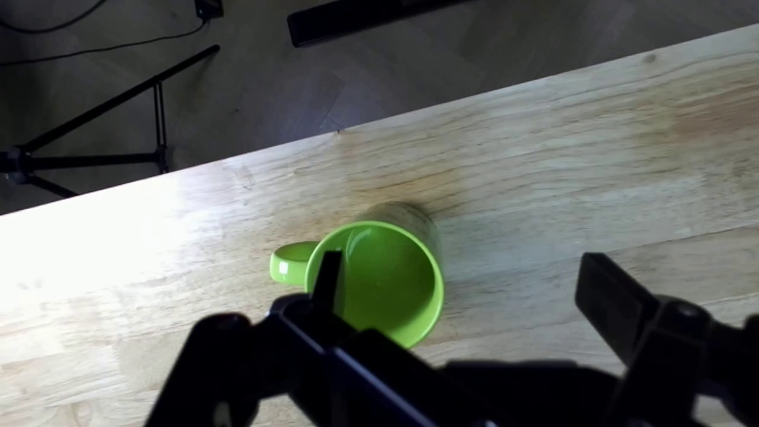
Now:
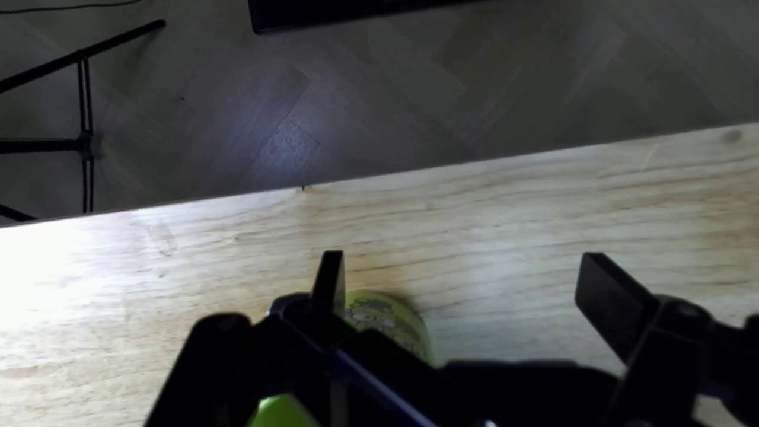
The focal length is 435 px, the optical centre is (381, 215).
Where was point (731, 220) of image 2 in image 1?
[657, 122]
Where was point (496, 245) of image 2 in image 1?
[480, 159]
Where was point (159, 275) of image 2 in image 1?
[244, 204]
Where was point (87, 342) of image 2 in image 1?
[198, 257]
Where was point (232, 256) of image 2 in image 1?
[292, 185]
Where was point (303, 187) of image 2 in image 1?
[338, 131]
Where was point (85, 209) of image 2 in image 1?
hidden
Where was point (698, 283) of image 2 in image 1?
[638, 173]
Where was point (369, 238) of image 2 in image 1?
[388, 163]
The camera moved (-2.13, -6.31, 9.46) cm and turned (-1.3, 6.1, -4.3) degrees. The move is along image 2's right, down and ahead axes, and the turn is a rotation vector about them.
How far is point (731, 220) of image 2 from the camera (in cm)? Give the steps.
Same point in image 1: (657, 122)
Lens distortion: small
With the camera's turn undone = (657, 122) rotated by (1.3, -6.1, 4.3) degrees = (603, 136)
Disparity in x = 603 - 731 = -128 px
Pixels from centre = 603 - 381 = 222 px
Depth = (focal length × move right - pixels from centre × move ahead) / disparity = (435 × (-2.13) - 222 × 9.46) / (-128) = (-926.55 - 2100.12) / (-128) = -3026.67 / (-128) = 23.6 cm
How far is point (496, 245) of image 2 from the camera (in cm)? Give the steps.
Same point in image 1: (480, 159)
Lens distortion: small
With the camera's turn undone = (480, 159) rotated by (1.3, -6.1, 4.3) degrees = (437, 156)
Disparity in y = 156 - 245 = -89 px
Pixels from centre = 156 - 215 = -59 px
Depth = (focal length × move down - pixels from centre × move ahead) / disparity = (435 × (-6.31) - (-59) × 9.46) / (-89) = (-2744.85 - (-558.14)) / (-89) = -2186.71 / (-89) = 24.6 cm
